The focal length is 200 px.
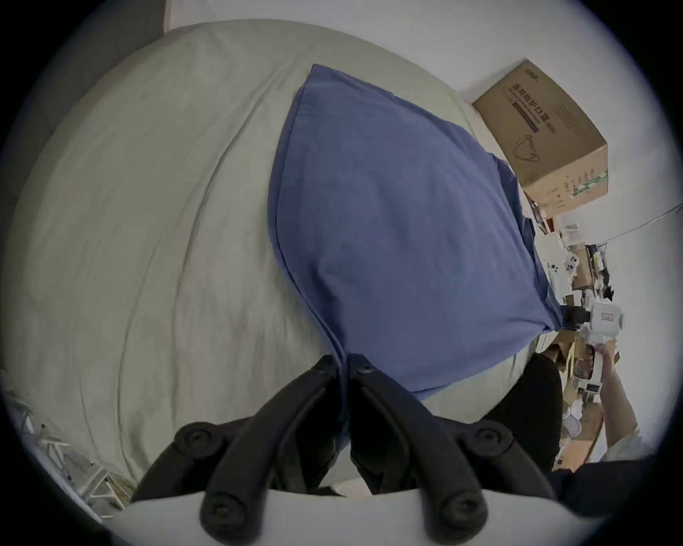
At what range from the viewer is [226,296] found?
0.424 ft

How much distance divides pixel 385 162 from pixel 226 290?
0.639 ft

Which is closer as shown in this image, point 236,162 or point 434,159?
point 236,162

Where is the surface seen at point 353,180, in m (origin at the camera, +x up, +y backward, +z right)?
(0.087, -0.175, 0.011)

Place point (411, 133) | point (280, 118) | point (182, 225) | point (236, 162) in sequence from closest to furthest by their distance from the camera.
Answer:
point (182, 225) < point (236, 162) < point (280, 118) < point (411, 133)

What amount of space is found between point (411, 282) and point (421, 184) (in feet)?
0.38

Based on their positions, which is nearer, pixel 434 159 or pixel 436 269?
pixel 436 269

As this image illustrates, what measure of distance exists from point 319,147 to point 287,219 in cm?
8.9

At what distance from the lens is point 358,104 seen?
210 millimetres

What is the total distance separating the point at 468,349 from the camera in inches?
7.45

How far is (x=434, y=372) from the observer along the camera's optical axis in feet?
0.56

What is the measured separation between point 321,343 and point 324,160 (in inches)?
6.47

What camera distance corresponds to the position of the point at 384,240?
0.17 metres

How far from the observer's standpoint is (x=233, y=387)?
0.12 meters

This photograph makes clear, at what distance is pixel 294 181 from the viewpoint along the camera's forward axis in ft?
0.53

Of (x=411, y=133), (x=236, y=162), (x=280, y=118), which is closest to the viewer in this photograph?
(x=236, y=162)

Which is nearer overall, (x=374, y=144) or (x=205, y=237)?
(x=205, y=237)

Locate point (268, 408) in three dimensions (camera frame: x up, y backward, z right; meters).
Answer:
(-0.049, -0.060, -0.027)

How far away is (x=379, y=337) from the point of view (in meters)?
0.16

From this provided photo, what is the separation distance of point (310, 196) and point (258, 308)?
0.328ft

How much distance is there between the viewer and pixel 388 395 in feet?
0.22

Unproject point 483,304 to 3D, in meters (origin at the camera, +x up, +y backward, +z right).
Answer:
(-0.037, -0.209, 0.176)

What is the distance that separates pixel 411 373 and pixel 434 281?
9.0 centimetres
